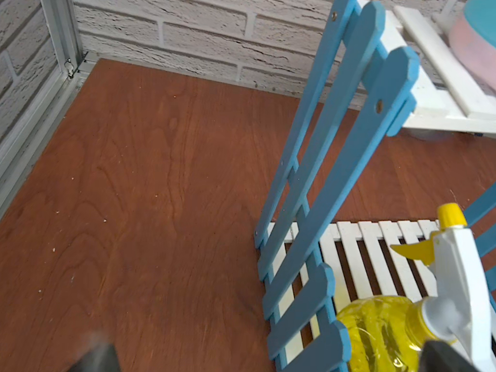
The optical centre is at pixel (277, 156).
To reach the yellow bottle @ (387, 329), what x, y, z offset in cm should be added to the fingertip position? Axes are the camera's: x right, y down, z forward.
(9.0, 6.6, 15.9)
